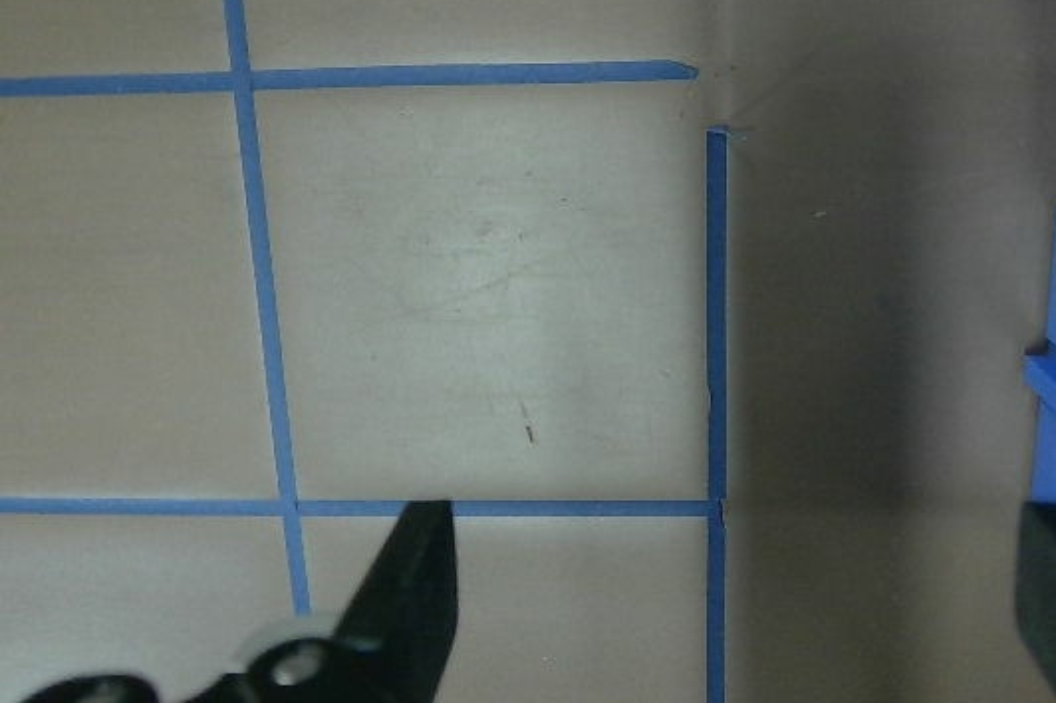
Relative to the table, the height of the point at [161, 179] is 0.0 cm.
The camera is 46.3 cm above the table.
